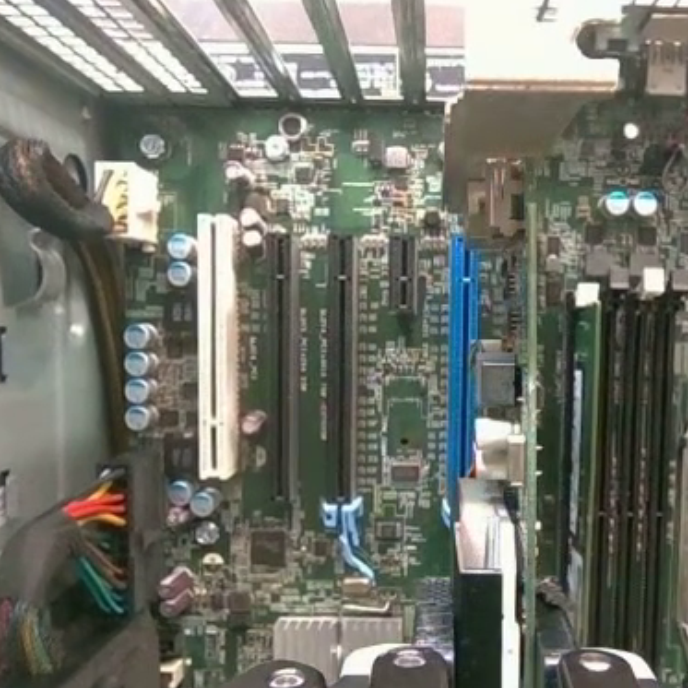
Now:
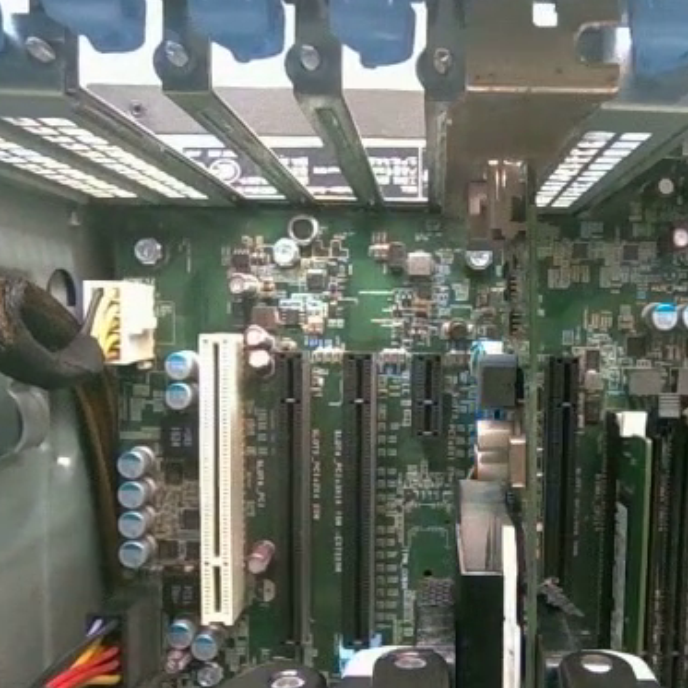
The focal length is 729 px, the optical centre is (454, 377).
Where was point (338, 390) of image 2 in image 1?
[324, 272]
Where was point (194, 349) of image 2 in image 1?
[193, 233]
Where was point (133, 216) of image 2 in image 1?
[139, 113]
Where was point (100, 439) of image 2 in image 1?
[108, 312]
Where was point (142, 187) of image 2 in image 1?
[149, 75]
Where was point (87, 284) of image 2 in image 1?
[98, 166]
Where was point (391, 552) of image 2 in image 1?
[372, 421]
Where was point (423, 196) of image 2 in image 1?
[400, 96]
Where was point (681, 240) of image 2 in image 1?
[631, 133]
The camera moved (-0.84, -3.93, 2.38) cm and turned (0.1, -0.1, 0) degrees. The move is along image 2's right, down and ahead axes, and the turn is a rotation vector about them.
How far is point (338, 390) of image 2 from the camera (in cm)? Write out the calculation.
In image 1: (324, 272)
Lens distortion: small
With the camera's turn undone = (324, 272) rotated by (-0.1, 0.1, 0) degrees = (325, 273)
Disparity in y = 273 − 390 = -117 px
Pixels from centre = 273 − 377 = -104 px
Depth = (focal length × move down − pixels from centre × move ahead) ÷ disparity = (729 × (-3.93) − (-104) × 2.38) ÷ (-117) = (-2864.97 − (-247.52)) ÷ (-117) = -2617.45 ÷ (-117) = 22.4 cm
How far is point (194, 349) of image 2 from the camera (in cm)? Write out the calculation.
In image 1: (193, 233)
Lens distortion: small
With the camera's turn undone = (193, 233) rotated by (-0.1, 0.1, 0) degrees = (195, 234)
Disparity in y = 234 − 349 = -115 px
Pixels from centre = 234 − 377 = -143 px
Depth = (focal length × move down − pixels from centre × move ahead) ÷ disparity = (729 × (-3.93) − (-143) × 2.38) ÷ (-115) = (-2864.97 − (-340.34)) ÷ (-115) = -2524.63 ÷ (-115) = 22.0 cm
